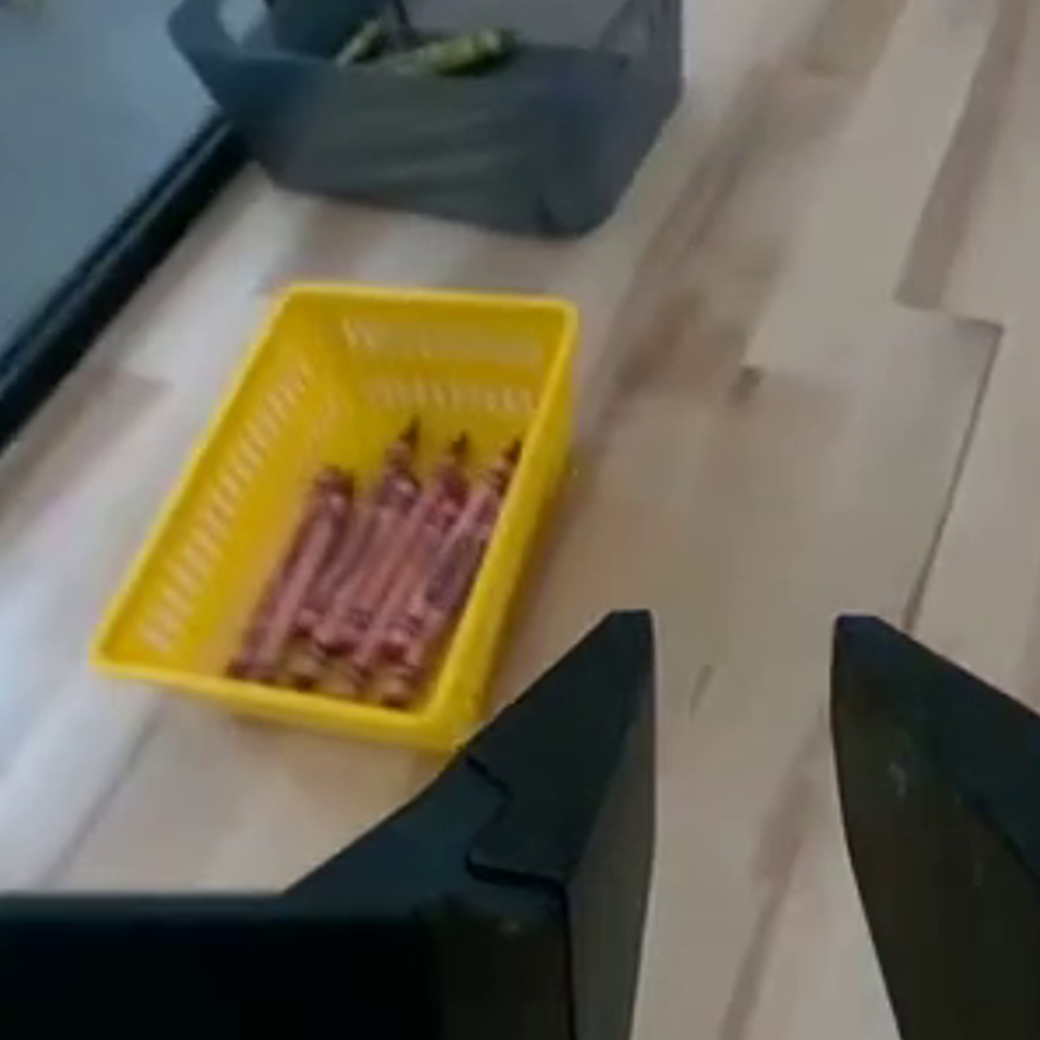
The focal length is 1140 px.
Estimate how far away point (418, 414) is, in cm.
42.6
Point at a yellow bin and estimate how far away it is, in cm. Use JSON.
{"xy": [372, 355], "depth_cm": 41.3}
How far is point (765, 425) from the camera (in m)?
0.408
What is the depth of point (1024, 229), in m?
0.444
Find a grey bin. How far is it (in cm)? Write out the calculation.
Pixel: (505, 152)
Edges: (169, 25), (681, 81)
Apparent size = √((681 − 169)² + (81 − 25)²) = 515 px
Actual size ≈ 21.8 cm
Distance = focal length × actual size ÷ apparent size = 1140 × 21.8 ÷ 515 = 48.3 cm
